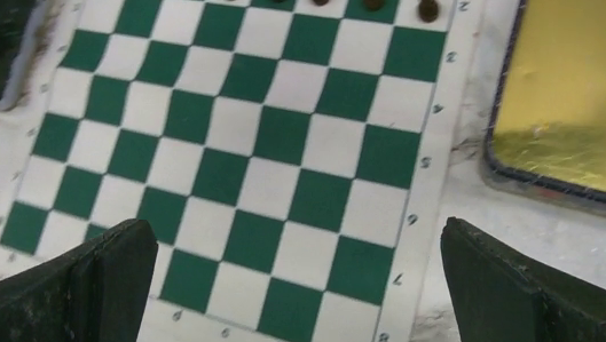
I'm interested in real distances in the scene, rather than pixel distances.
| point (x=53, y=303)–point (x=237, y=257) distance | 0.243 m |
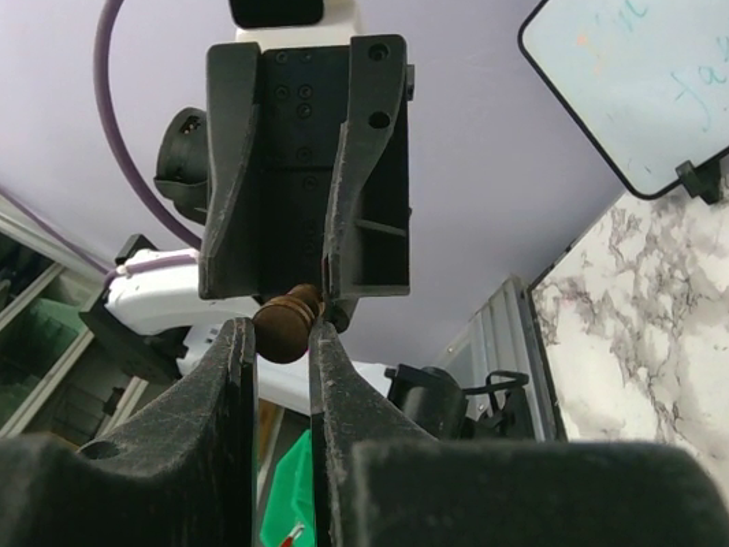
| point (x=282, y=335)–point (x=48, y=48) distance | 0.706 m |
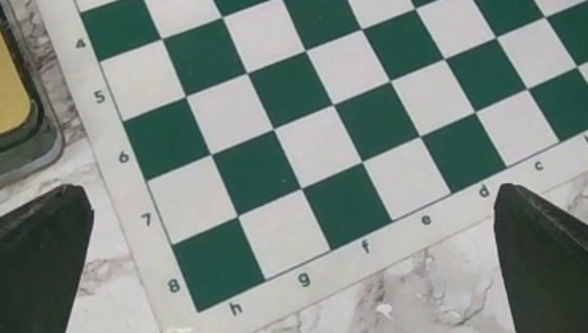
| point (x=357, y=303)–point (x=82, y=239) distance | 0.233 m |
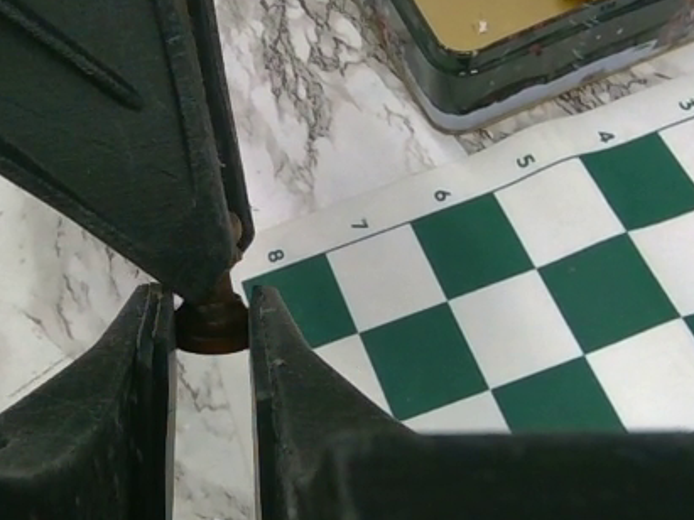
| point (x=195, y=456)–point (x=31, y=427) distance | 0.215 m |
